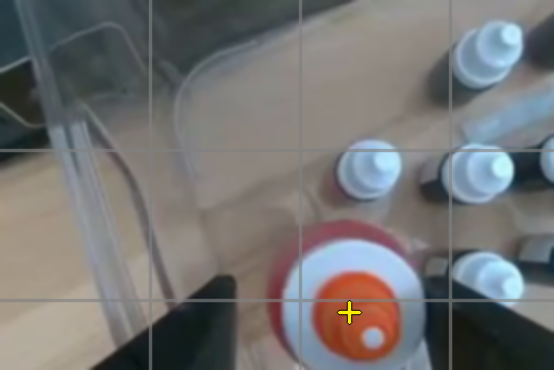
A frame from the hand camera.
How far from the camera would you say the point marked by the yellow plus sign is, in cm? I'd estimate 9.4 centimetres.
